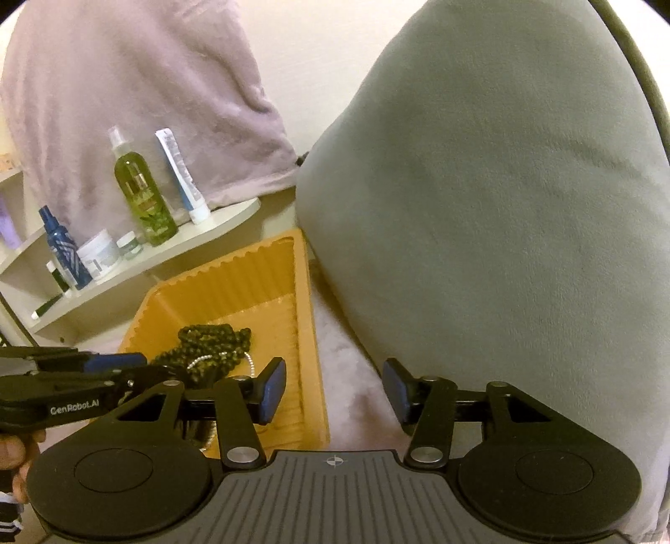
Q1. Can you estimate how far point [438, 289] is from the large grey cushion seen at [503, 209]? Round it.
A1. 2 in.

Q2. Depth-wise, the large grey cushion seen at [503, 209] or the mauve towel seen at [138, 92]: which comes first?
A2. The large grey cushion.

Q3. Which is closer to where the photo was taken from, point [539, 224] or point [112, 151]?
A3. Point [539, 224].

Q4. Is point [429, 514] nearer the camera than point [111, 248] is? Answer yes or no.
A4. Yes.

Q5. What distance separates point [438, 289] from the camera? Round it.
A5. 6 in.

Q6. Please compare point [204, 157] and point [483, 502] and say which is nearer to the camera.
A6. Point [483, 502].

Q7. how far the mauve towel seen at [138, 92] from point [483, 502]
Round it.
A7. 19 in.

